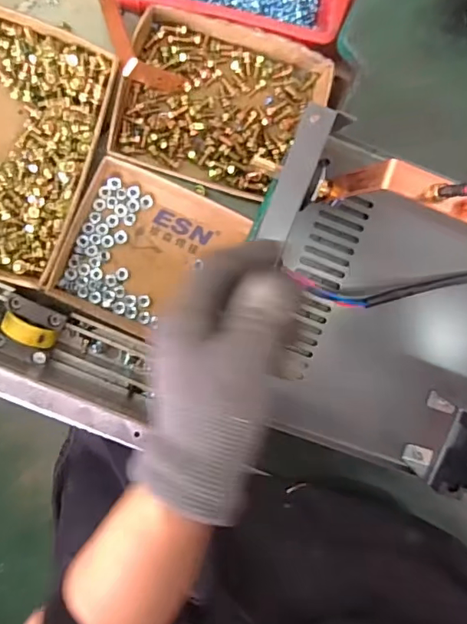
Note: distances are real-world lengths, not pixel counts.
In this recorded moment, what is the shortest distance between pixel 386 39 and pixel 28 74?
29.9cm

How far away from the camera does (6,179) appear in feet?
1.394

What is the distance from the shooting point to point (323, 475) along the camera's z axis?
45.9 cm

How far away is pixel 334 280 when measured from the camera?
16.32 inches

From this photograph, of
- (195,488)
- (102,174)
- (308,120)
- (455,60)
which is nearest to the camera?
(195,488)

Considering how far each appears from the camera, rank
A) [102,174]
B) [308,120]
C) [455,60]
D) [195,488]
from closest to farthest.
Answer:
[195,488], [308,120], [455,60], [102,174]

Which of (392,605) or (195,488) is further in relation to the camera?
(392,605)

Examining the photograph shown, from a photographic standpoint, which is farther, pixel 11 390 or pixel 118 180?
pixel 118 180

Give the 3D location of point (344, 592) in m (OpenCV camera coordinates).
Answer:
(0.068, 0.171, 0.334)

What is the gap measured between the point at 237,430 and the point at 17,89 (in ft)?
1.172

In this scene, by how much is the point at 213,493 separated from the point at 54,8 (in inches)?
16.99

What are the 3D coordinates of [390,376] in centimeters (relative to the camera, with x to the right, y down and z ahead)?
(13.5, 5.3, 45.0)

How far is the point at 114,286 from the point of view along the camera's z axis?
470 mm

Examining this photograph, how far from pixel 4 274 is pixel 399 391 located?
1.185 ft

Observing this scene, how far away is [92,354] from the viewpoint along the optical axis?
475mm

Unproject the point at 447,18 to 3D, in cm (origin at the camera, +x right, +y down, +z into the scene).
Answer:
(16.9, -23.2, 38.5)

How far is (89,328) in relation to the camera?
0.457 meters

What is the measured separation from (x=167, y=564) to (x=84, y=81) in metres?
0.369

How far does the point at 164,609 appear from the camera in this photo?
259 millimetres

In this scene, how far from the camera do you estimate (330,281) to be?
0.417 metres

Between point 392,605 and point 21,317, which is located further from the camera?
point 21,317

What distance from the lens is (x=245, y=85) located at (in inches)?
17.54

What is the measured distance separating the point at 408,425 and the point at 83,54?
419mm
